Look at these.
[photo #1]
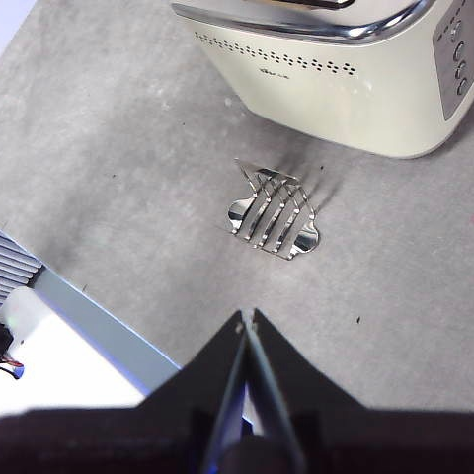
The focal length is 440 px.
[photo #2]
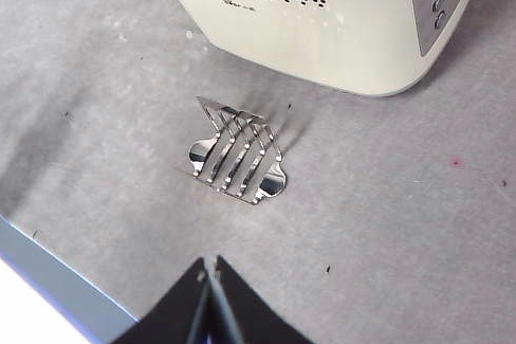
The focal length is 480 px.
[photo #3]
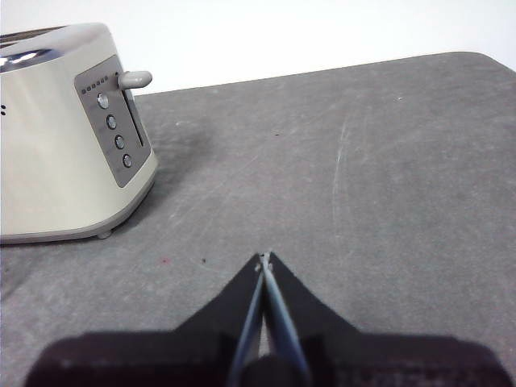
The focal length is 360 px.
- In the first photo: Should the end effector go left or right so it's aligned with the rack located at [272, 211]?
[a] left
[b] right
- [b] right
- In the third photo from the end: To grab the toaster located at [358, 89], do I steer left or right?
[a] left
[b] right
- [b] right
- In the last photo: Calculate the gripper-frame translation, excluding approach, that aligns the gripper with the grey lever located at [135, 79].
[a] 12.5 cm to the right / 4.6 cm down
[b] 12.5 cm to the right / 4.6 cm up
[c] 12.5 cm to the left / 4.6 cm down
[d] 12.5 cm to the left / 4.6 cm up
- [d] 12.5 cm to the left / 4.6 cm up
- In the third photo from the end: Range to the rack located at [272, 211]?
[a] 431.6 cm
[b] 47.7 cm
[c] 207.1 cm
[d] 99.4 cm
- [b] 47.7 cm
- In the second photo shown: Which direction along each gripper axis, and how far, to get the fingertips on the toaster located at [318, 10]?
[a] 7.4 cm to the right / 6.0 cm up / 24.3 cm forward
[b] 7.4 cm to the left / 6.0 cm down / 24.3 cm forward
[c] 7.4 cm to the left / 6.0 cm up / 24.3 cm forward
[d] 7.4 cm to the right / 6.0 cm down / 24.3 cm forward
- [a] 7.4 cm to the right / 6.0 cm up / 24.3 cm forward
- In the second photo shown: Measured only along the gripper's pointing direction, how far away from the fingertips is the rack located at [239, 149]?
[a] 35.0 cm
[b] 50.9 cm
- [a] 35.0 cm
